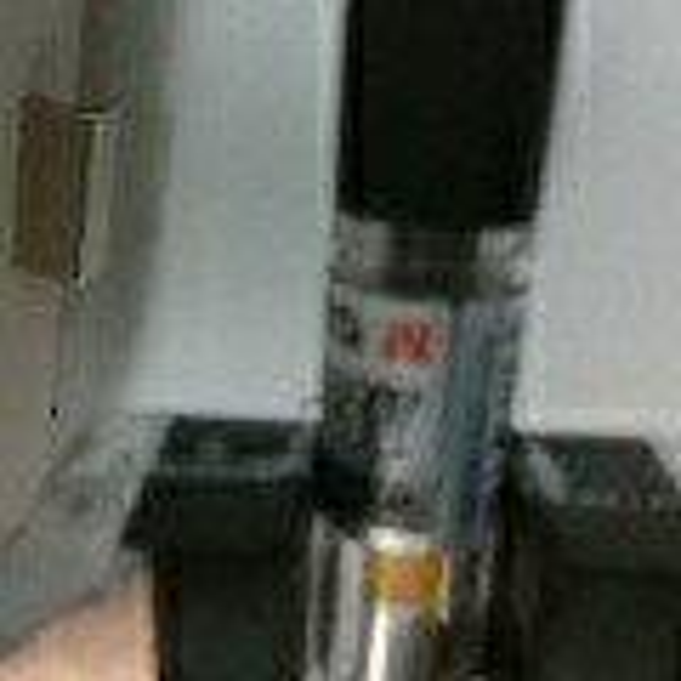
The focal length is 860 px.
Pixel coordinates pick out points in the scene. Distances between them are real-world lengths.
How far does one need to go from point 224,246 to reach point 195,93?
37 millimetres

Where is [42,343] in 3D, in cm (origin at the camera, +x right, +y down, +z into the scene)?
(-7.8, -0.6, 20.7)

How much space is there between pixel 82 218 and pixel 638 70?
4.94 inches

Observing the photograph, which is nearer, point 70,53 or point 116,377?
point 70,53

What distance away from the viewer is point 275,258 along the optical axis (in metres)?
0.220

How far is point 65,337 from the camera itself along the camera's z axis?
227 mm

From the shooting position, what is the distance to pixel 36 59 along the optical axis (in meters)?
0.169

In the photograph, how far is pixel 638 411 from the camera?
0.227 meters

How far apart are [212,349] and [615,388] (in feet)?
0.350

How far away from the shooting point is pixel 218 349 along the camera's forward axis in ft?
0.752

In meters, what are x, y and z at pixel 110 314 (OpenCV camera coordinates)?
(-0.068, -0.014, 0.227)

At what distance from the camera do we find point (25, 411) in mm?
207

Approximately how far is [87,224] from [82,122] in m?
0.020

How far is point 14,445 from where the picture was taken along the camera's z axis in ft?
0.672

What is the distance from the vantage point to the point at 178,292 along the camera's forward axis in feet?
0.735

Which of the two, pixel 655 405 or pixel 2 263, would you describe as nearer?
pixel 2 263

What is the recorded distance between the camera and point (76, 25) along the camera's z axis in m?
0.184

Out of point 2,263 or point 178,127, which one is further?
point 178,127

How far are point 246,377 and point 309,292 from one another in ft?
0.097

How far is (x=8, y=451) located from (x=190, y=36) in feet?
0.349

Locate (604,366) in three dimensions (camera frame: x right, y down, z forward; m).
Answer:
(0.061, 0.000, 0.223)
